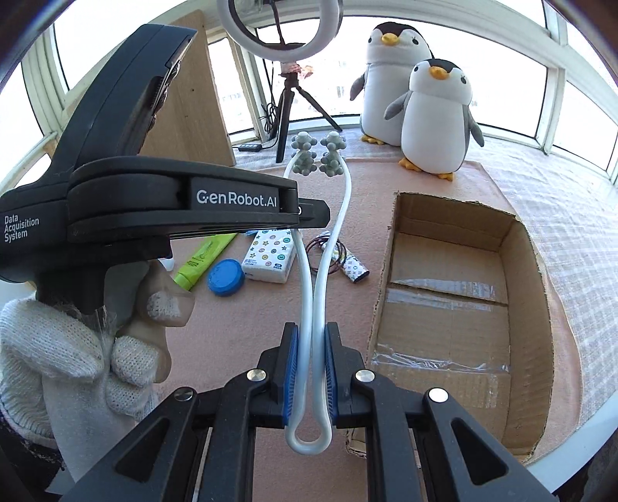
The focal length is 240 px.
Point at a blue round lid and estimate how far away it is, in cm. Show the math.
Position in the image: (226, 277)
Endpoints: (212, 291), (240, 263)
Apparent size = sqrt((240 - 212)**2 + (291 - 263)**2) = 40 px
Physical size ~ 4.8 cm
Depth = focal length * physical size / apparent size = 240 * 4.8 / 40 = 28.8 cm
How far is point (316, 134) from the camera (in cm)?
52.5
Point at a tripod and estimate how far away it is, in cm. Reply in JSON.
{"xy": [290, 82], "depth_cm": 37.7}
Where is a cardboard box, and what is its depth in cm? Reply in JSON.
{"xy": [462, 314], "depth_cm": 21.3}
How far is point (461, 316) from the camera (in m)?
0.212
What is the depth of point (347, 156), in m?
0.438
